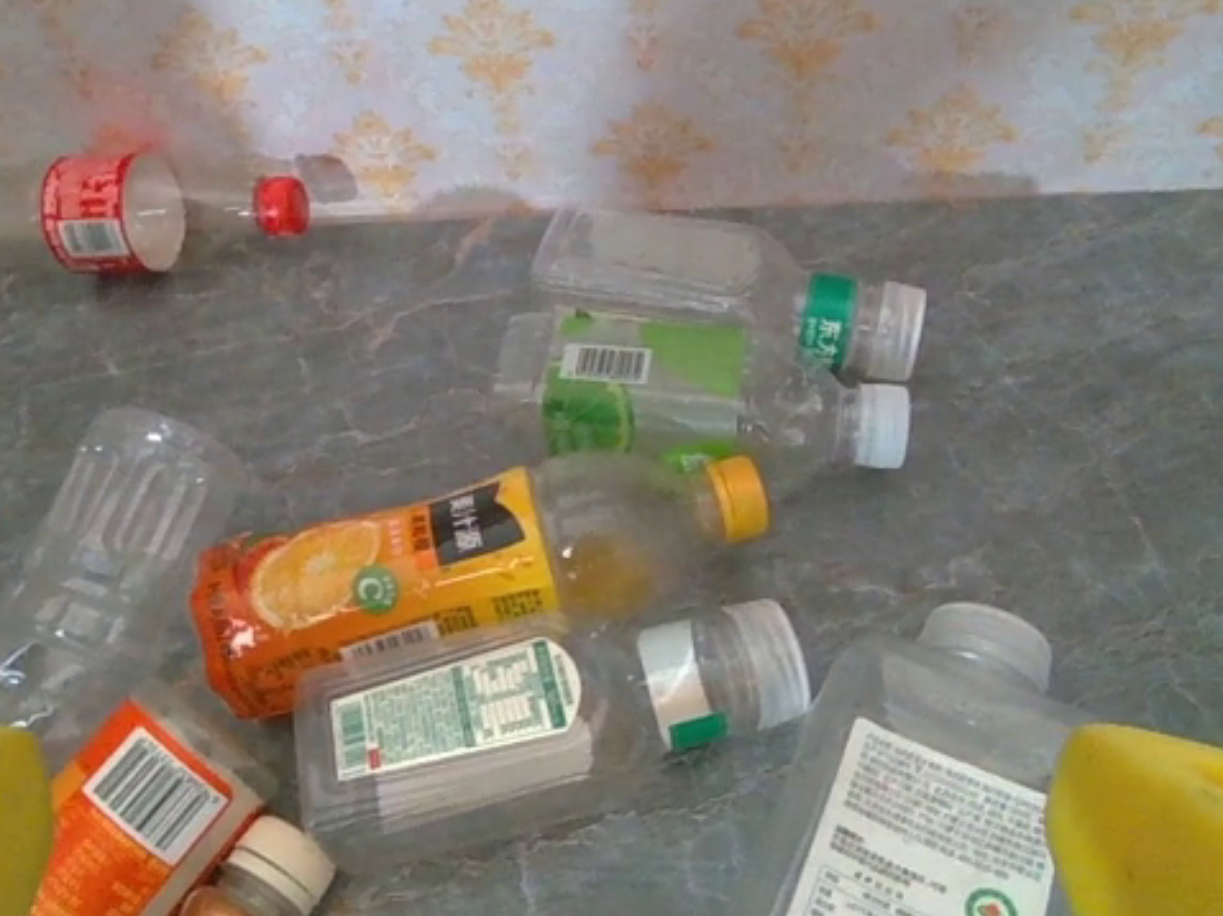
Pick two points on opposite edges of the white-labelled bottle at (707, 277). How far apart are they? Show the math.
True size ≈ 16.0 cm
Edges: (545, 237), (920, 330)
Size in the image = √((920 − 545)² + (330 − 237)²) = 386 px
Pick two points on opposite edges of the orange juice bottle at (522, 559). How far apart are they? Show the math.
True size ≈ 20.1 cm
Edges: (204, 640), (767, 497)
Size in the image = √((767 − 204)² + (640 − 497)²) = 581 px
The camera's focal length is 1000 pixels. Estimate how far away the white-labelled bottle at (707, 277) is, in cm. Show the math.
Depth = focal length × true size ÷ size in the image = 1000 × 16.0 ÷ 386 = 41.5 cm
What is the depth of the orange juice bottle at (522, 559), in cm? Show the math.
Depth = focal length × true size ÷ size in the image = 1000 × 20.1 ÷ 581 = 34.6 cm
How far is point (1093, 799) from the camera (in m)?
0.087
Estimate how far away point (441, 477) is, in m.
0.433
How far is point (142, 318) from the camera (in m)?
0.519
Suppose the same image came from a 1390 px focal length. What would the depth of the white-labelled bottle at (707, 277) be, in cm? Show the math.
Depth = focal length × true size ÷ size in the image = 1390 × 16.0 ÷ 386 = 57.6 cm
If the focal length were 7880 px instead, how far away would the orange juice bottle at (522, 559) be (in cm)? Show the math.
Depth = focal length × true size ÷ size in the image = 7880 × 20.1 ÷ 581 = 272.6 cm
